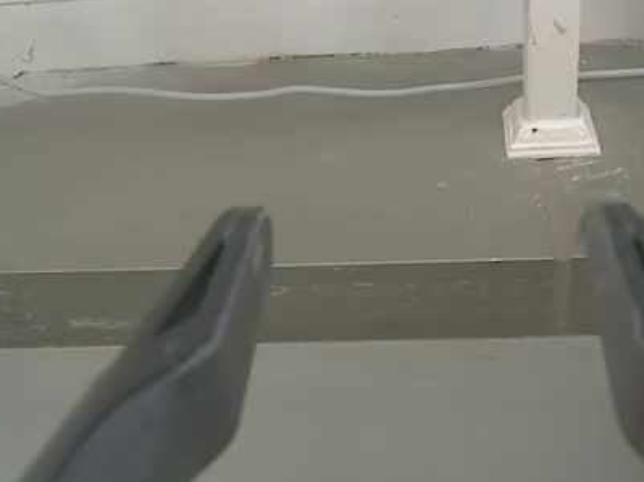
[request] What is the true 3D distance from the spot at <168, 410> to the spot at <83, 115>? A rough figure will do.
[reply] approx 29 inches
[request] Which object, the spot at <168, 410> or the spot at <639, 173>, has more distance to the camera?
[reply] The spot at <639, 173>.
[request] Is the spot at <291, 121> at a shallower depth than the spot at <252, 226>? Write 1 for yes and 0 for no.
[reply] 0
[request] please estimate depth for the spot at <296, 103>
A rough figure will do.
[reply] About 29 inches from the camera.
